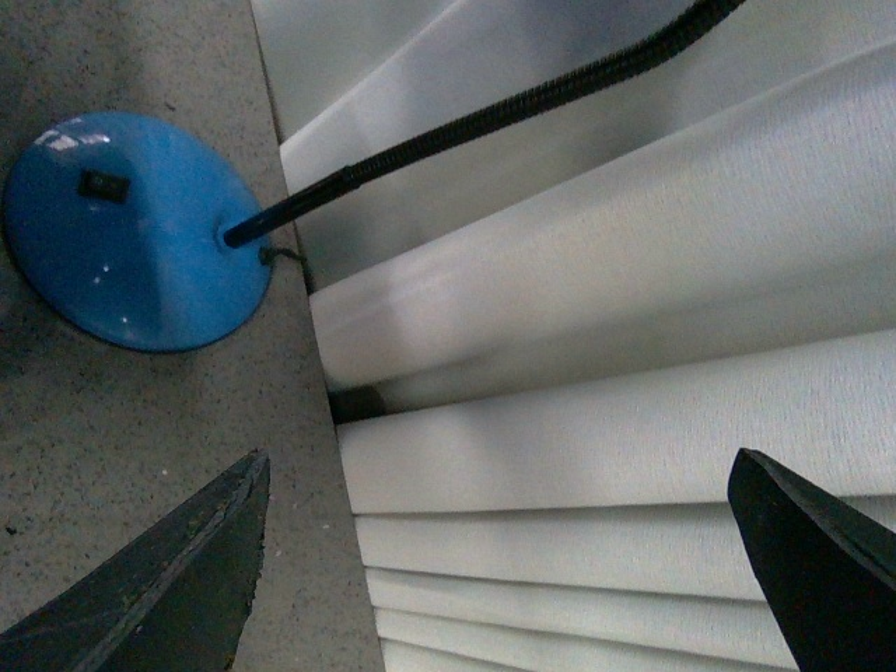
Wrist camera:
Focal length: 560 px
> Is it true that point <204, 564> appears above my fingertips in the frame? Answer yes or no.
No.
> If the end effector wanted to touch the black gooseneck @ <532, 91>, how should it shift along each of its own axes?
Right by 2.1 cm / up by 4.8 cm / forward by 14.0 cm.
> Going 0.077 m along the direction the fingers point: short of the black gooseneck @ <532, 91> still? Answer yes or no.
Yes.
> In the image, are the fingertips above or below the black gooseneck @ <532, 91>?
Below.
